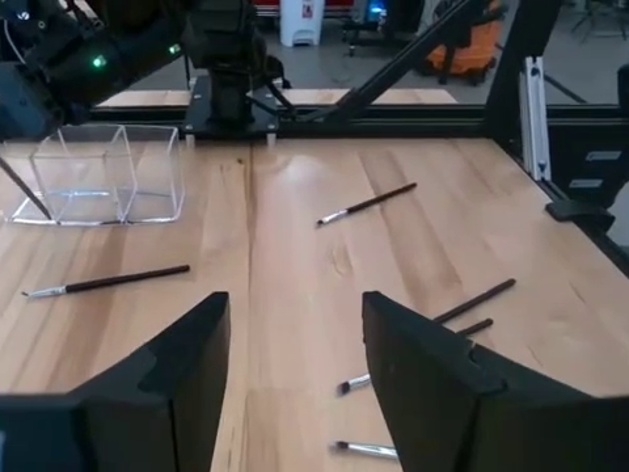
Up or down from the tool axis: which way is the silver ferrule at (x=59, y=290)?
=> down
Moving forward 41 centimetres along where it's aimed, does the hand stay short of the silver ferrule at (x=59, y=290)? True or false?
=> false
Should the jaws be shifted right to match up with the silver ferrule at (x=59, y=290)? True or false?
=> false
